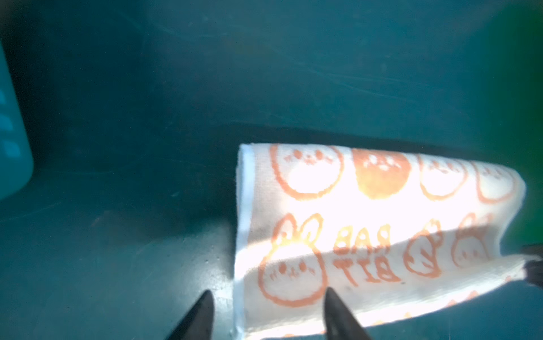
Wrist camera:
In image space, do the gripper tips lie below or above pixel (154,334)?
Above
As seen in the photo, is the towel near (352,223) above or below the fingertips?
Above
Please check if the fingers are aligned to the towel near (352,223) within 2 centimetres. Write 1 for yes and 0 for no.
0
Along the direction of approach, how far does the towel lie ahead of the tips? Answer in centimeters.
About 4 centimetres
